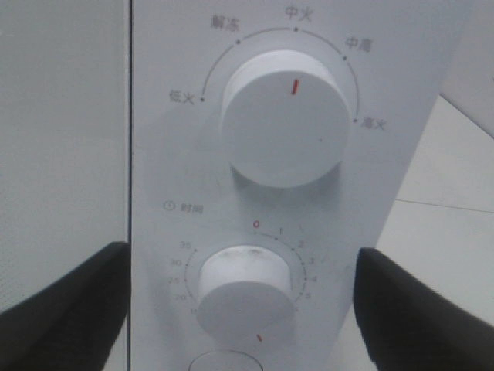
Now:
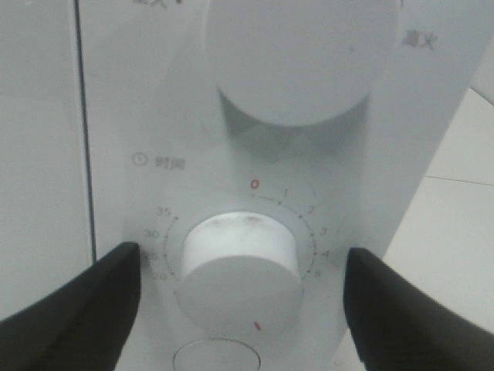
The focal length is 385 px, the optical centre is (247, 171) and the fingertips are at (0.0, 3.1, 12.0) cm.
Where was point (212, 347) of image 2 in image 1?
[222, 358]
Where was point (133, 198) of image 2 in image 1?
[163, 234]
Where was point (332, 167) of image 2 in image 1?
[316, 211]
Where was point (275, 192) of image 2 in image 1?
[272, 230]
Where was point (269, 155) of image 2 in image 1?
[267, 203]
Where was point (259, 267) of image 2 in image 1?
[260, 290]
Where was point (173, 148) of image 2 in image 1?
[194, 197]
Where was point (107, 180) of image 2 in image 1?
[144, 221]
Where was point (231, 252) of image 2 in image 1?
[238, 278]
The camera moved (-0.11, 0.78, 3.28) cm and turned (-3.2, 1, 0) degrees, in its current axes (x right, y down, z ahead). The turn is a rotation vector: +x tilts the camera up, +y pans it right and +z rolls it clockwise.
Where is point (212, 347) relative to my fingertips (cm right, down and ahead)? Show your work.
In image 1: (222, 358)
Lens distortion: small
Without the rotation = (222, 358) rotated by (3.2, -1, 0) degrees = (216, 332)
Disparity in y = 332 - 347 = -15 px
Pixels from centre = 332 - 171 = 161 px
Depth = (focal length * move down - pixels from centre * move ahead) / disparity = (385 * 0.78 - 161 * 3.28) / (-15) = (300.3 - 528.08) / (-15) = -227.78 / (-15) = 15.2 cm
Right of the camera = (x - centre x) * depth / focal length = (212 - 247) * 15.2 / 385 = -1.4 cm
Down from the camera = (y - centre y) * depth / focal length = (347 - 171) * 15.2 / 385 = 6.9 cm
Offset = (right, down, depth) - fingertips = (-1.4, 6.9, 15.2) - (0.0, 3.1, 12.0) = (-1.4, 3.8, 3.2) cm
Between the fingers? no
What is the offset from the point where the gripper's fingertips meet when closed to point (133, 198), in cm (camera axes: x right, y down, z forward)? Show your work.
In image 1: (163, 234)
Lens distortion: small
Without the rotation = (163, 234) rotated by (3.2, -1, 0) degrees = (157, 212)
Disparity in x = 157 - 133 = 24 px
Pixels from centre = 157 - 247 = -90 px
Depth = (focal length * move right - pixels from centre * move ahead) / disparity = (385 * (-0.11) - (-90) * 3.28) / 24 = (-42.35 - (-295.2)) / 24 = 252.85 / 24 = 10.5 cm
Right of the camera = (x - centre x) * depth / focal length = (133 - 247) * 10.5 / 385 = -3.1 cm
Down from the camera = (y - centre y) * depth / focal length = (198 - 171) * 10.5 / 385 = 0.7 cm
Offset = (right, down, depth) - fingertips = (-3.1, 0.7, 10.5) - (0.0, 3.1, 12.0) = (-3.1, -2.4, -1.5) cm
Between the fingers? no
